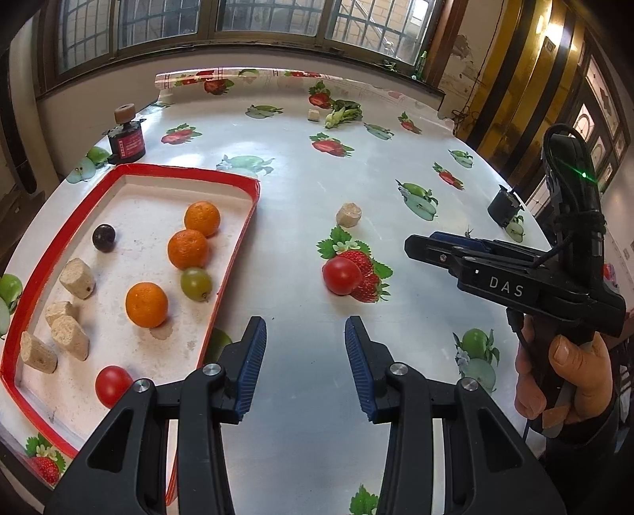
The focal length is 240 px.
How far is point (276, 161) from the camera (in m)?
0.33
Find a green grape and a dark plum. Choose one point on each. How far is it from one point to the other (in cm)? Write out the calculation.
Green grape: at (195, 283), depth ≈ 17.2 cm
Dark plum: at (104, 237), depth ≈ 18.0 cm
Offset in the image plane ≈ 12.1 cm
Depth offset = 18.0 − 17.2 = 0.8 cm
Distance = √(offset in the image plane² + depth offset²) = √(12.1² + 0.8²) = 12.1 cm
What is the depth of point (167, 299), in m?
0.16
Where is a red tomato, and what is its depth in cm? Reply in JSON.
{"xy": [112, 385], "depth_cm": 10.6}
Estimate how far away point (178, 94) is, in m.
0.44
